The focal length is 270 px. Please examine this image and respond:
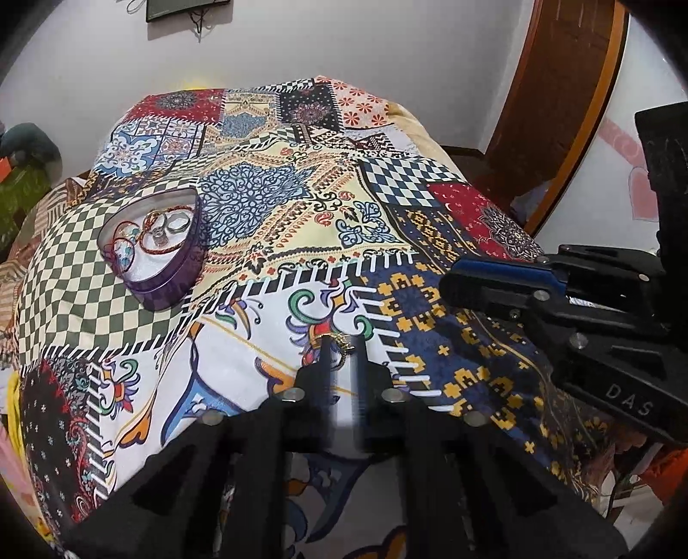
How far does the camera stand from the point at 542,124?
1.175 metres

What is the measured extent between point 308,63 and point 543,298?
147.0 centimetres

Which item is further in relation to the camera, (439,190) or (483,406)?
(439,190)

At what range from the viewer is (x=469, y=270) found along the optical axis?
0.357 ft

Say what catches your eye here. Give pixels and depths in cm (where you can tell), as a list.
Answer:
- gold ring [342,340]
- purple heart-shaped tin [166,289]: 15.1 cm
- patchwork bedspread [267,241]: 16.9 cm

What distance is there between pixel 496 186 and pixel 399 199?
1846mm

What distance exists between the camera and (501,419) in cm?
9.3

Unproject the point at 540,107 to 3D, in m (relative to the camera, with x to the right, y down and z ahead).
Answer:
(1.337, -1.157, 1.142)

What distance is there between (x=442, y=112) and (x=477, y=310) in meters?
1.937

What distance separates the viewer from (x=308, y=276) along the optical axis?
0.154 metres

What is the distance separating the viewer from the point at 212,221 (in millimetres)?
215

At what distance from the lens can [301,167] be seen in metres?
0.265

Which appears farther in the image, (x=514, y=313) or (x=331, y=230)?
(x=331, y=230)

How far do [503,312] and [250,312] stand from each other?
122 mm

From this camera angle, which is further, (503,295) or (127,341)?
(127,341)

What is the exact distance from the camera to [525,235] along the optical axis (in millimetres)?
291

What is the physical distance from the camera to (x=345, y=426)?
99 mm

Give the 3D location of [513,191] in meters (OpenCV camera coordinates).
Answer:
(1.219, -0.617, 1.554)
